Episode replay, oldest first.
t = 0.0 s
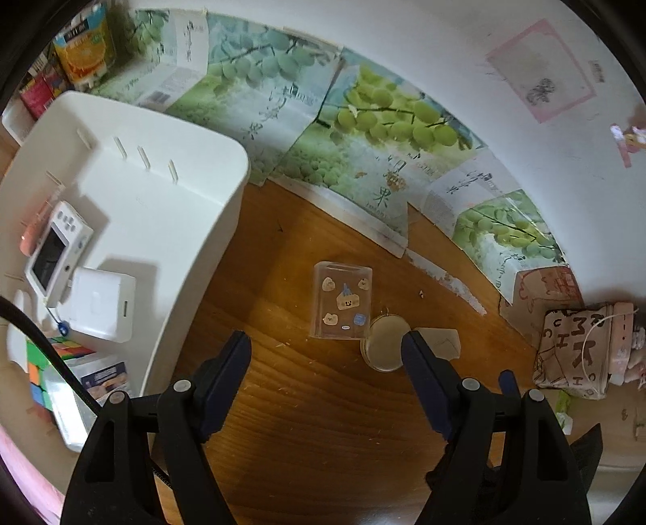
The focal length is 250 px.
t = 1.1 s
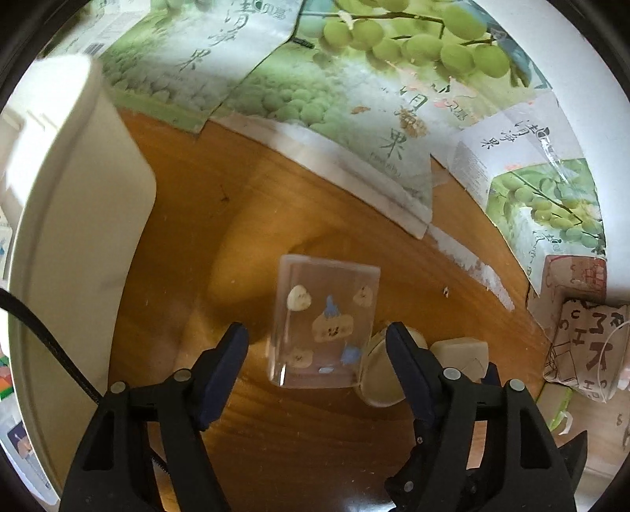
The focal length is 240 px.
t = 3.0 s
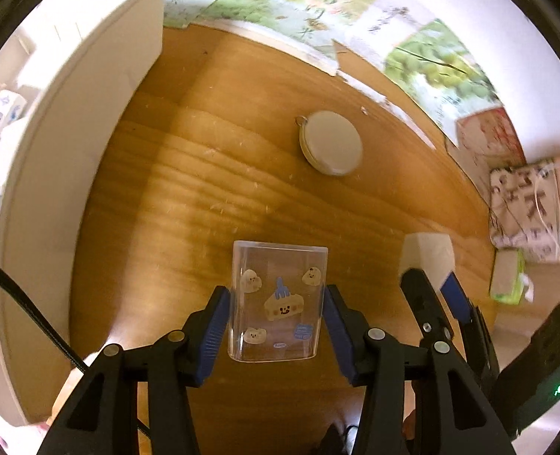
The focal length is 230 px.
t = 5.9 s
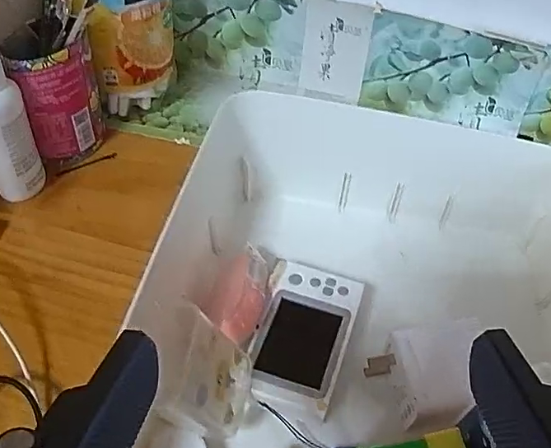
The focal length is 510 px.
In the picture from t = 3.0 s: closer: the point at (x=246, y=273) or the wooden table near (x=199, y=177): The point at (x=246, y=273).
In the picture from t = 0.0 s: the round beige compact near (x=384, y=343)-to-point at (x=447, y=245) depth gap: 6.0 centimeters.
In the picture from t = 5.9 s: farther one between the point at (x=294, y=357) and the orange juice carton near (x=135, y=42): The orange juice carton near (x=135, y=42).
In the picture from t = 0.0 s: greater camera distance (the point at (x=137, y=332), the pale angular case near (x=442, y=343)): The pale angular case near (x=442, y=343).
